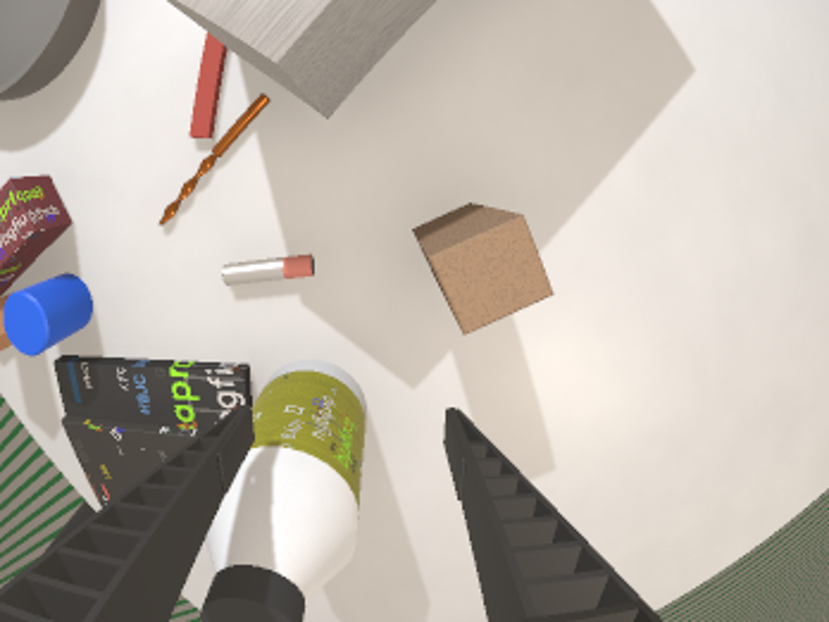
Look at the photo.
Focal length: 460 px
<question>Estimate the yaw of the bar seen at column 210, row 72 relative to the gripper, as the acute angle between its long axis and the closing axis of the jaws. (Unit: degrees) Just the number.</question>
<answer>81</answer>
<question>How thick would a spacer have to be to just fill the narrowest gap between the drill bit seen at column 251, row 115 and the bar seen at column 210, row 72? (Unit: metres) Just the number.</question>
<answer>0.004</answer>
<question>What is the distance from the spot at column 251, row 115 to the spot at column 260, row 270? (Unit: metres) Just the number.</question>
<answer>0.074</answer>
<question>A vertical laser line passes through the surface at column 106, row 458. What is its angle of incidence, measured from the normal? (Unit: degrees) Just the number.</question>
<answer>10</answer>
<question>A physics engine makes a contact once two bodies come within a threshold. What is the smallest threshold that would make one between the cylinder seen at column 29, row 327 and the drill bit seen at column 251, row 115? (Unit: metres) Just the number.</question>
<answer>0.061</answer>
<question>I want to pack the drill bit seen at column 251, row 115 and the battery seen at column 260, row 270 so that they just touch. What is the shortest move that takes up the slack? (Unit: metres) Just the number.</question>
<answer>0.037</answer>
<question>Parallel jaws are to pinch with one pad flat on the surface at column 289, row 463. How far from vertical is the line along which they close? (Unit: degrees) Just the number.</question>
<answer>88</answer>
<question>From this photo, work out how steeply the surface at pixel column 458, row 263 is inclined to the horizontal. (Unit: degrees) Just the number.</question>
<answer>1</answer>
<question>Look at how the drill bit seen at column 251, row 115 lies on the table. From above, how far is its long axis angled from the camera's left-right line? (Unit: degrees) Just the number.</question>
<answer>44</answer>
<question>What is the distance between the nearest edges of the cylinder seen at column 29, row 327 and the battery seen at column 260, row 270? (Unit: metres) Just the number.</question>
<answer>0.085</answer>
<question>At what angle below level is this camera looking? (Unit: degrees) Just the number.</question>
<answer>74</answer>
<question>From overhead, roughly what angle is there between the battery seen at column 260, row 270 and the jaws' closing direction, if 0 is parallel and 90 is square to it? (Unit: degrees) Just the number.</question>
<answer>5</answer>
